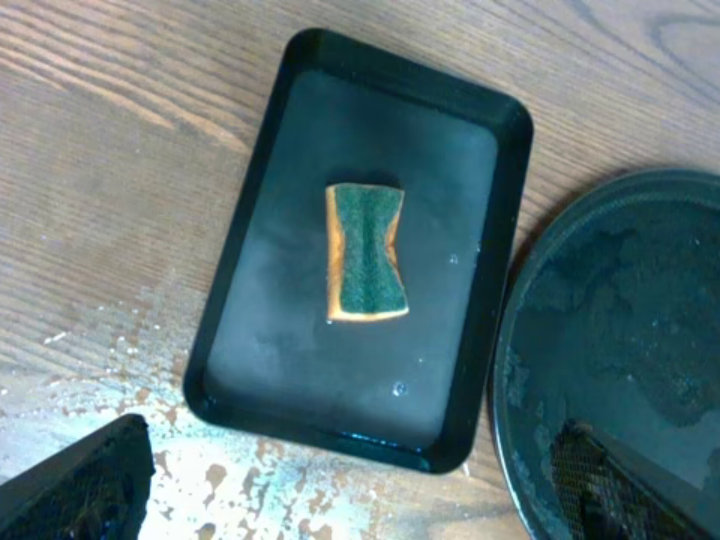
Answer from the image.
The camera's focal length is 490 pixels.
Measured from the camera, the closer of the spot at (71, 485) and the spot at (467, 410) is the spot at (71, 485).
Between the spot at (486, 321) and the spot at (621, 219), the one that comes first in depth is the spot at (486, 321).
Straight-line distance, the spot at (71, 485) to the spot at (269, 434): 26.0 cm.
